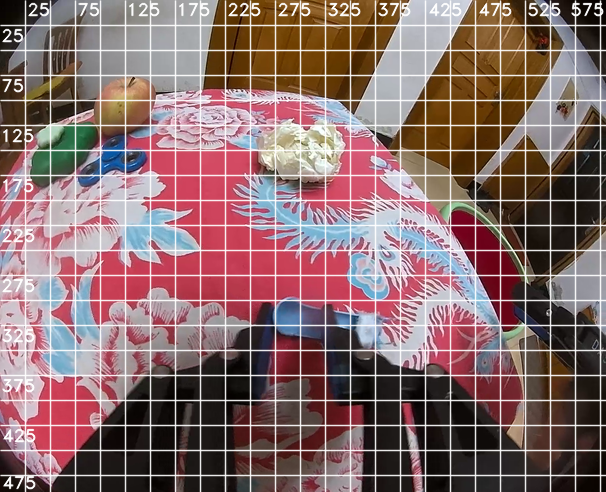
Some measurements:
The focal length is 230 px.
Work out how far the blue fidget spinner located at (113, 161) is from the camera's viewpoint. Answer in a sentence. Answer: From where the picture was taken, the blue fidget spinner located at (113, 161) is about 0.149 m away.
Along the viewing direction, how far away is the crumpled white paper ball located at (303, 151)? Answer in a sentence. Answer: Relative to the camera, the crumpled white paper ball located at (303, 151) sits at a depth of 0.167 m.
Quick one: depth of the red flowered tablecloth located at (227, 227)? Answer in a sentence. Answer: Judging by eye, the red flowered tablecloth located at (227, 227) is 0.154 m from the camera.
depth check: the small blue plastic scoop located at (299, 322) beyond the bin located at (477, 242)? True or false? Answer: false
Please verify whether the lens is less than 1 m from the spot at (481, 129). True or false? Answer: false
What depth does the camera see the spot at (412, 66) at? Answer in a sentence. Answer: In this image, the depth of the spot at (412, 66) is roughly 0.958 m.
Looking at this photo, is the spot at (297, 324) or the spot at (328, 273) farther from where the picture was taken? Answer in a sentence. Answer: Seen from the camera, of the spot at (297, 324) and the spot at (328, 273) the further one is the spot at (328, 273).
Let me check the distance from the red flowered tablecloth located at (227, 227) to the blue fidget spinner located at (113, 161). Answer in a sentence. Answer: The straight-line distance between the red flowered tablecloth located at (227, 227) and the blue fidget spinner located at (113, 161) is 0.135 m.
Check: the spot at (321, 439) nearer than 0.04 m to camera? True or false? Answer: false
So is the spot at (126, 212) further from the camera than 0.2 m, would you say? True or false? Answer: false
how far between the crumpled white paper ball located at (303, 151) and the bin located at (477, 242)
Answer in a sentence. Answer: The segment joining the crumpled white paper ball located at (303, 151) and the bin located at (477, 242) has a length of 0.414 m.
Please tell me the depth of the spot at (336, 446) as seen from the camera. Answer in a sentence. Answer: The spot at (336, 446) lies at roughly 0.094 m from the camera.
